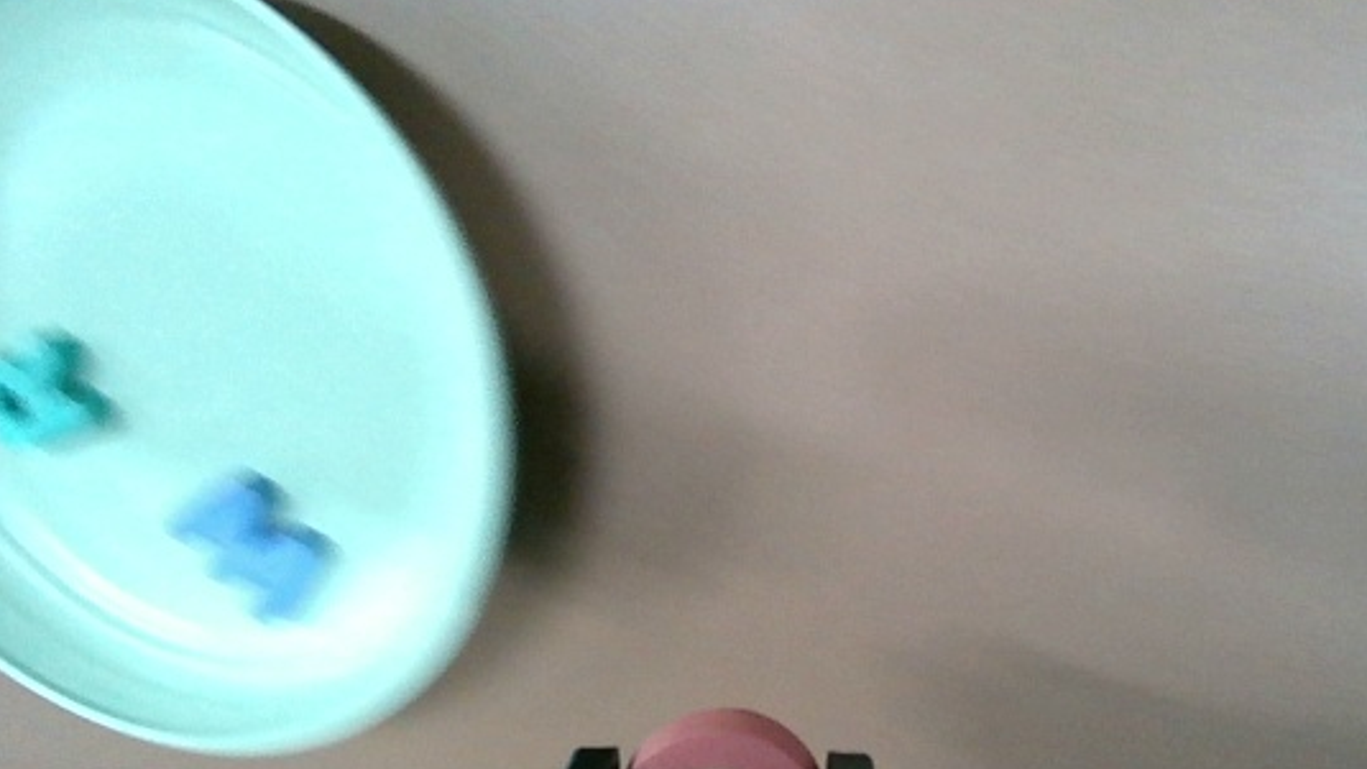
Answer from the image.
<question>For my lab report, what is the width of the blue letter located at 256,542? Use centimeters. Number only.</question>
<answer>2.5</answer>
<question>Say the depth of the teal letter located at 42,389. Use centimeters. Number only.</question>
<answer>25.6</answer>
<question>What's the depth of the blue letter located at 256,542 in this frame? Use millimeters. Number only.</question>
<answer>259</answer>
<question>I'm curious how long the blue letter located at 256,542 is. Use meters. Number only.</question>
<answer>0.039</answer>
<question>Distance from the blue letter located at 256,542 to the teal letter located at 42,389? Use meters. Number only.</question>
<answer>0.068</answer>
